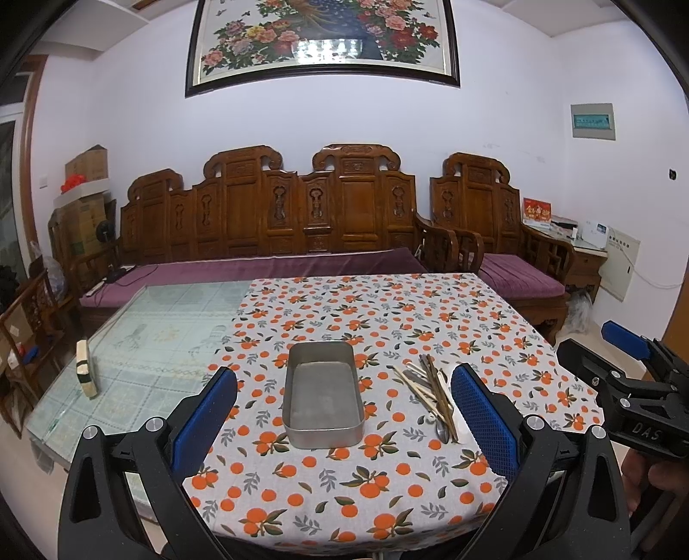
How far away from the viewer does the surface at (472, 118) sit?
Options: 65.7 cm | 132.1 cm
132.1 cm
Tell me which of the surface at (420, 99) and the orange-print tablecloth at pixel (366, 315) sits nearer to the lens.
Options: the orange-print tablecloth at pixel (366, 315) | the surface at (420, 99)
the orange-print tablecloth at pixel (366, 315)
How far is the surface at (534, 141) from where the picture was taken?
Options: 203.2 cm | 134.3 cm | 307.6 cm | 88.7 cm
134.3 cm
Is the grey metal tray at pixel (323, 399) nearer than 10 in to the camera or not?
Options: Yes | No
No
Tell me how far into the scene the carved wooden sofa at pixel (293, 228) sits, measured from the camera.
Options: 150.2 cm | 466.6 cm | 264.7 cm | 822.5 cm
150.2 cm
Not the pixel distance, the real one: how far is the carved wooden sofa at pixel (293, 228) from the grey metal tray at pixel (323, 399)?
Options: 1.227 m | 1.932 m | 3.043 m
1.227 m
